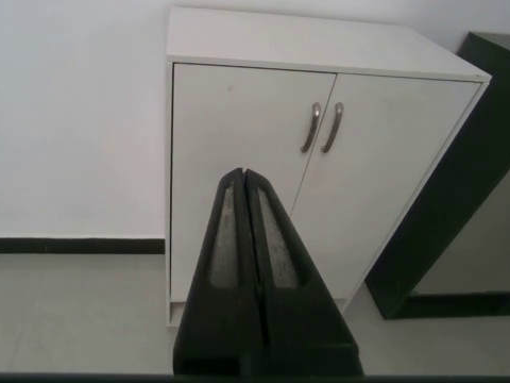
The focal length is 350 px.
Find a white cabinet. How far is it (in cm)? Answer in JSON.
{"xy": [323, 64], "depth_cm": 49.6}
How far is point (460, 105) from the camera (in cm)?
56.9
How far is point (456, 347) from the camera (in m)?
1.020
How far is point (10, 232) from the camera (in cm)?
104.2
